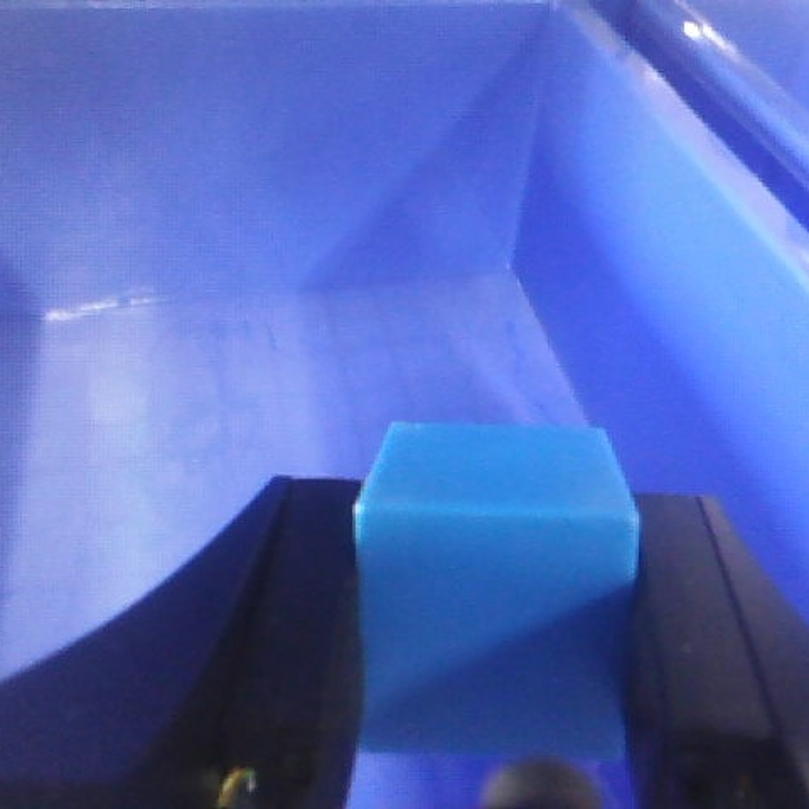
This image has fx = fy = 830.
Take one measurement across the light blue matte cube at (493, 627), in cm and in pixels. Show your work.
Physical size ~ 4.2 cm
Edge pixels: (490, 752), (500, 427)
Size in pixels = sqrt((500 - 490)**2 + (752 - 427)**2) = 325 px
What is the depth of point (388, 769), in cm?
29.8
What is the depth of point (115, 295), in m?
0.47
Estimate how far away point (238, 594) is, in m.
0.08
